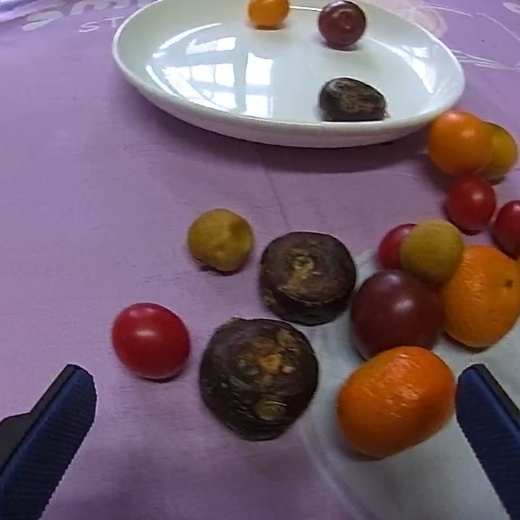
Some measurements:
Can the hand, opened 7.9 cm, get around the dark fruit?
Yes
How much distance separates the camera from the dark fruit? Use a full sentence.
Seen from the camera, the dark fruit lies at a depth of 14.5 cm.
